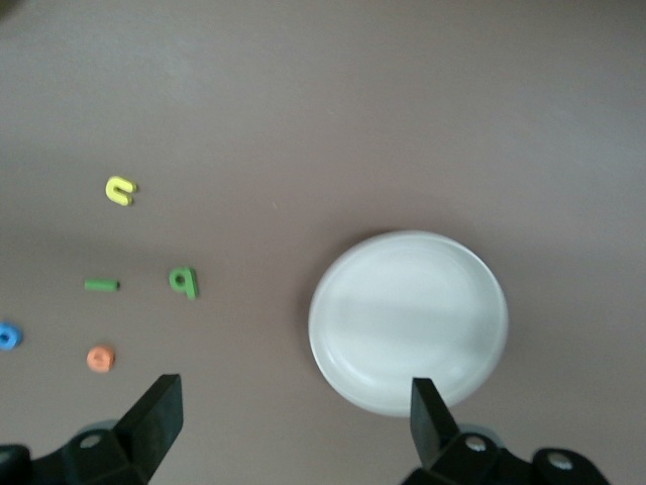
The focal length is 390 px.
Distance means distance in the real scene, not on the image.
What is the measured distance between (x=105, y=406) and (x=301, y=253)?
29.1 centimetres

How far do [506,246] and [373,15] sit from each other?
255 mm

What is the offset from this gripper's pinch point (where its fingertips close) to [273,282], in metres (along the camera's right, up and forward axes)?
(-0.044, 0.020, 0.243)

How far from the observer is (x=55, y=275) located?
0.41 m

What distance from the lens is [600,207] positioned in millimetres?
387

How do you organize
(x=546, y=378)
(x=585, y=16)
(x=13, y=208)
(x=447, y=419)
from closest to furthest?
(x=447, y=419), (x=585, y=16), (x=13, y=208), (x=546, y=378)

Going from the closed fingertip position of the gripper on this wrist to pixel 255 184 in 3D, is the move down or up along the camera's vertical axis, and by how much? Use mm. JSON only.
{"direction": "up", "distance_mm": 118}

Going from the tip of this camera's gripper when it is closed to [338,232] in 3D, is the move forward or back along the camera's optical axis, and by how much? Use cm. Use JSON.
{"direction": "forward", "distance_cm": 23.0}

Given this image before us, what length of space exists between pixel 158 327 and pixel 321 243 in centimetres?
19.9

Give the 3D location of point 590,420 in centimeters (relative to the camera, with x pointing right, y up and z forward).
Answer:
(30.4, -20.2, 44.3)

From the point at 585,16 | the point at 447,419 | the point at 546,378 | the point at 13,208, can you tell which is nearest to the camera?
the point at 447,419

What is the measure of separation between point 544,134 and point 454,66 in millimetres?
109

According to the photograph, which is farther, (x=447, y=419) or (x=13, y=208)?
(x=13, y=208)

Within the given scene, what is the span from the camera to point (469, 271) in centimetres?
39.0

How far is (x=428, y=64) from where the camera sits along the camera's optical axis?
1.168ft

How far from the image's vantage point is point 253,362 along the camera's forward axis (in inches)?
16.87

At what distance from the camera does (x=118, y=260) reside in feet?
1.32

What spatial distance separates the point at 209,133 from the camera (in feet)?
1.22

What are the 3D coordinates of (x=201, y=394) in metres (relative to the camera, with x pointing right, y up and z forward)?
(-0.140, -0.170, 0.438)

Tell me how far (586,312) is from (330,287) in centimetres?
27.7

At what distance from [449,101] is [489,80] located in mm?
40

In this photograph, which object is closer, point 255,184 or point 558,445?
point 255,184

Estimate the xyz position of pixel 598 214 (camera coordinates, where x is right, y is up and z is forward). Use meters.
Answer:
(0.274, 0.030, 0.389)

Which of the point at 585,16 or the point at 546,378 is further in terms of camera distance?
the point at 546,378

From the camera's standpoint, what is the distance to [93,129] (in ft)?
1.22

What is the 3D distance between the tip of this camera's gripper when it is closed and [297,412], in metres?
0.31

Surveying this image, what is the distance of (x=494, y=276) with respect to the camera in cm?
40.4
